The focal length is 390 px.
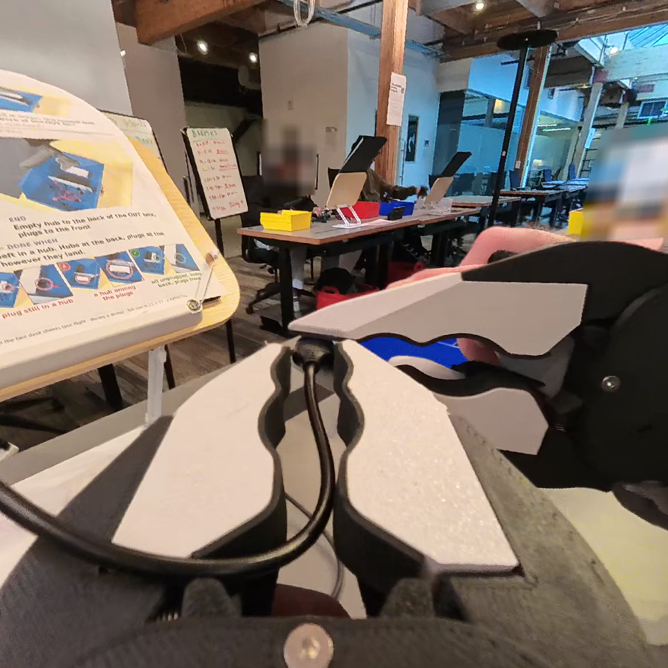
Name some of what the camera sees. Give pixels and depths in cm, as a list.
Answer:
- black plug (313,350): 14.3 cm

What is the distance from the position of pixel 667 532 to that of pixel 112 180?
0.580m

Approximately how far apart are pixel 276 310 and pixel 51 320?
9.905 feet

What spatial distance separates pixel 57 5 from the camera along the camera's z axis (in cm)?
358.9

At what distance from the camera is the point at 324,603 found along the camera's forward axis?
0.843ft

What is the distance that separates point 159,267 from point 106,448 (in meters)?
0.224

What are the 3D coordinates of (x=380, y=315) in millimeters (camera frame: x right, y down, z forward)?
(16, -5, 142)

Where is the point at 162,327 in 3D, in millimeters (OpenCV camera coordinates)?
(-142, -3, 316)

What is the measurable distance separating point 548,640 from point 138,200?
0.423 meters

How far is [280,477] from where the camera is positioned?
74 mm

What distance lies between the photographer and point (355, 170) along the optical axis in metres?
2.711

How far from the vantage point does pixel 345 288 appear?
3051 mm

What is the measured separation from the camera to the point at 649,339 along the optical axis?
5.43 inches

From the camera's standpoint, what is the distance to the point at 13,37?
3.382m

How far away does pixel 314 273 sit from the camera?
4592 millimetres
